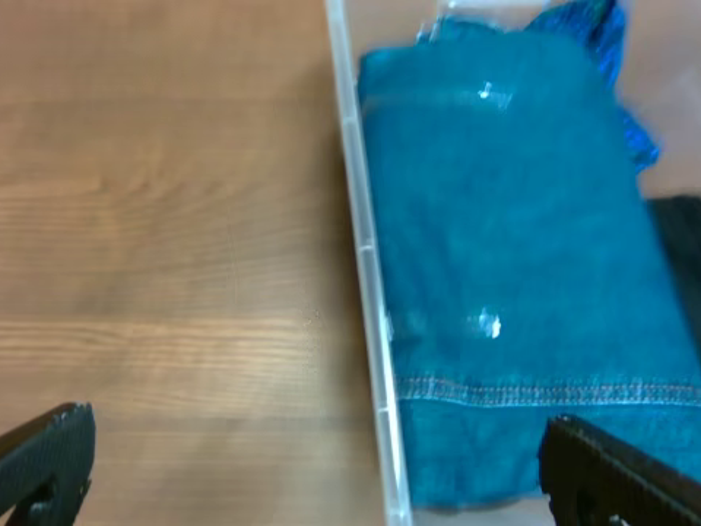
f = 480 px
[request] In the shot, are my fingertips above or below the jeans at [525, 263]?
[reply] The fingertips appear below the jeans at [525, 263] in the shot.
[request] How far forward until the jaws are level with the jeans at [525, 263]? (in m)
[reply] 0.170 m or so.
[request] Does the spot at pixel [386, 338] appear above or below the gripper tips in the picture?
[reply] In the picture, the spot at pixel [386, 338] is above the gripper tips.
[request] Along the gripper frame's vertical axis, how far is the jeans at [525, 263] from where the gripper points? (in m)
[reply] The gripper should go 0.045 m down.
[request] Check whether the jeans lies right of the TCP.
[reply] Yes
